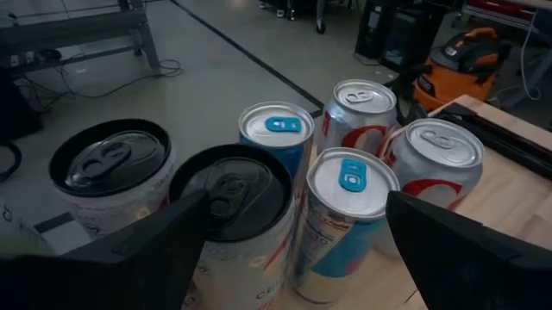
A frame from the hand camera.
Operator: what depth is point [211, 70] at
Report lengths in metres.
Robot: Approximately 2.606 metres.
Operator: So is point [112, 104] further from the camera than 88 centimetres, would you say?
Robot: Yes.
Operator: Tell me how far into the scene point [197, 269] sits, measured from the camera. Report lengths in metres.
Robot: Approximately 0.128 metres.
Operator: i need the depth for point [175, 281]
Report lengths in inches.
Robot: Approximately 3.1 inches.
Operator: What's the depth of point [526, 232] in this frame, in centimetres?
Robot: Approximately 46.4 centimetres.
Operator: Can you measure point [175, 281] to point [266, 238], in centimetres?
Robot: Approximately 4.0 centimetres.
